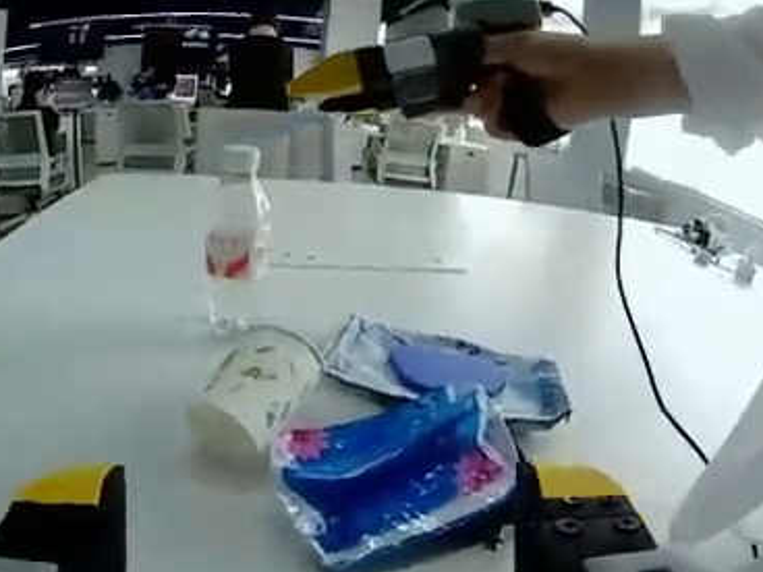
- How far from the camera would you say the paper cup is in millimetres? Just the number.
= 269
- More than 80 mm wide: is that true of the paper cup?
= no
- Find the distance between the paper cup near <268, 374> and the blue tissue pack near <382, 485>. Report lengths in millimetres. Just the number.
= 98
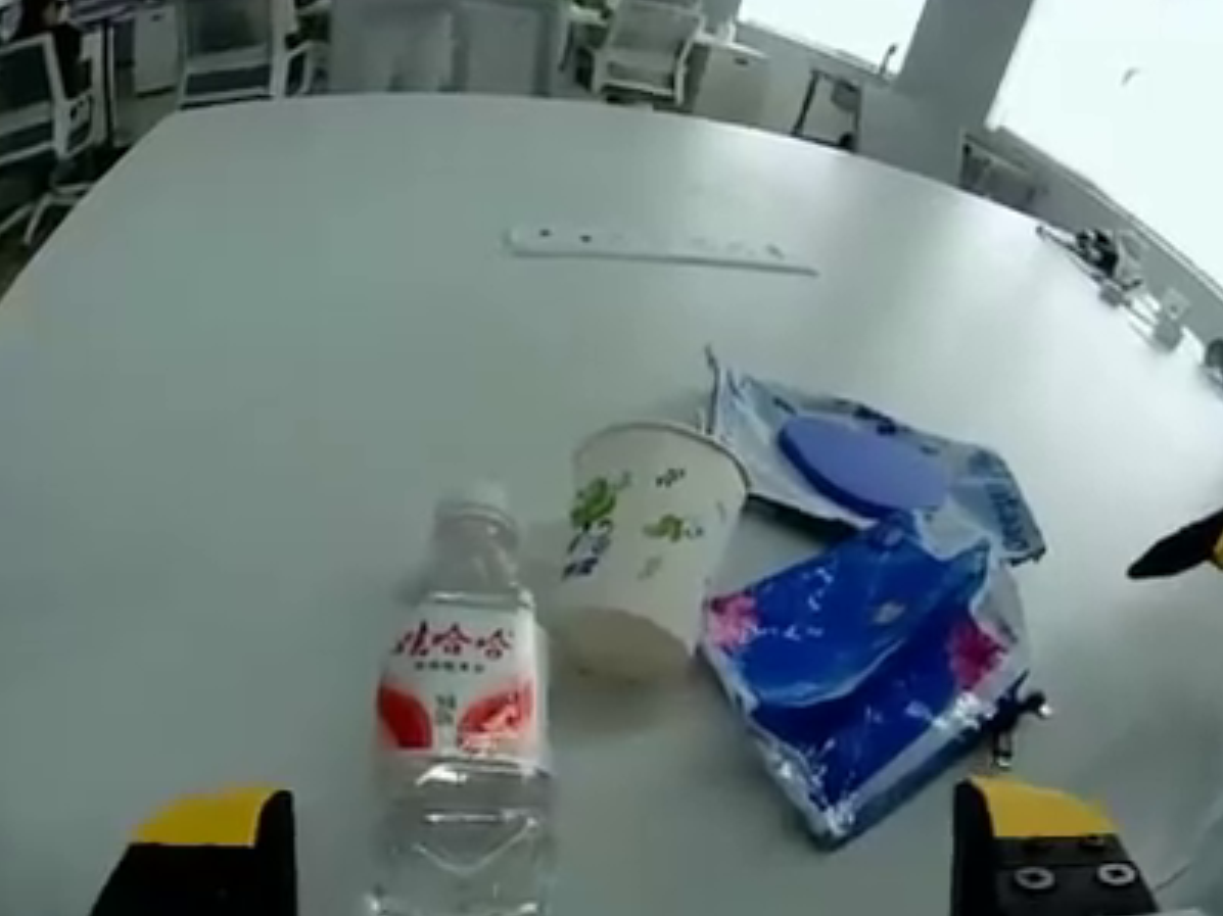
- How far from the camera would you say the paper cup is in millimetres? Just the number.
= 224
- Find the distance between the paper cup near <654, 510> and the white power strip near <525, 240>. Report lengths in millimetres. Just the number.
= 352
